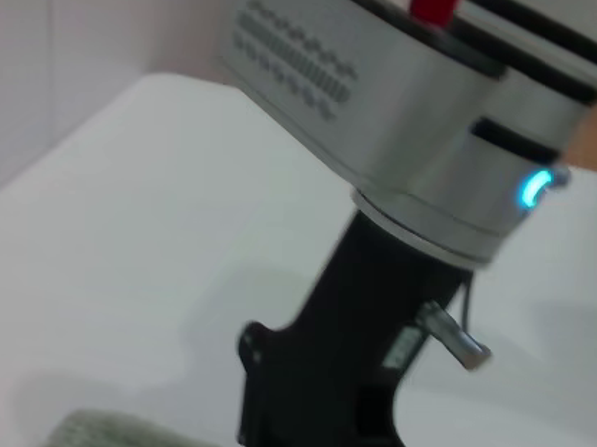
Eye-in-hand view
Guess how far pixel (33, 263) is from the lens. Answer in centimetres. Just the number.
50.4
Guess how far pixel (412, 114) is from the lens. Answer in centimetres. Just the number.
24.7
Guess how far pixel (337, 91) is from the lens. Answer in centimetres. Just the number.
25.5
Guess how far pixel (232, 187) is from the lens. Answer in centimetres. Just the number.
61.1
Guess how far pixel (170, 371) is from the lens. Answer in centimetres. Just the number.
44.2
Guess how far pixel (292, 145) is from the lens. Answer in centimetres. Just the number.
67.7
